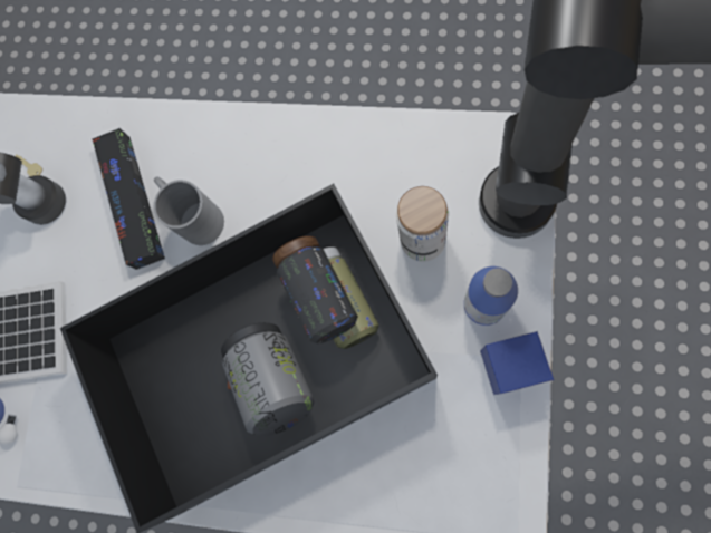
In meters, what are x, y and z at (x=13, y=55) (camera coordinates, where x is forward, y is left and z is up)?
(1.999, 1.071, 0.663)

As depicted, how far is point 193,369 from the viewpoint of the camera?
0.883m

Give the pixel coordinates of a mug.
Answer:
(183, 206)

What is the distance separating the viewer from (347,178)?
921mm

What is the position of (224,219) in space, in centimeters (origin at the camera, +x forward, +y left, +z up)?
(92.8, 18.7, 6.8)

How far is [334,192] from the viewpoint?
790mm

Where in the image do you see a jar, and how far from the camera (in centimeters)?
(315, 290), 76.1 centimeters

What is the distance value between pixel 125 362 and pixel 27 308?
16.5 cm

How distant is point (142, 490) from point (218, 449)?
0.110 meters

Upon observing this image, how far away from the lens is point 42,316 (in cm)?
91.1

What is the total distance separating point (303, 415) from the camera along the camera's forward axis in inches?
31.49

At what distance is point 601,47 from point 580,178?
138.0cm

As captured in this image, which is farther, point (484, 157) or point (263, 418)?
point (484, 157)

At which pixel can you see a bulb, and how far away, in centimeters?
(8, 430), 87.7 centimeters

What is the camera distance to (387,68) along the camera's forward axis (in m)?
1.851

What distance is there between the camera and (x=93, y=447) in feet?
2.885

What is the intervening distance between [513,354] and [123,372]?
1.709ft

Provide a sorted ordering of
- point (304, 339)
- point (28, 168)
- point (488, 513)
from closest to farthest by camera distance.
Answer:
1. point (488, 513)
2. point (304, 339)
3. point (28, 168)

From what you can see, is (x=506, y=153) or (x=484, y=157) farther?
(x=484, y=157)

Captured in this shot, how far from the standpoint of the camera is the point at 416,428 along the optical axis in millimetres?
840
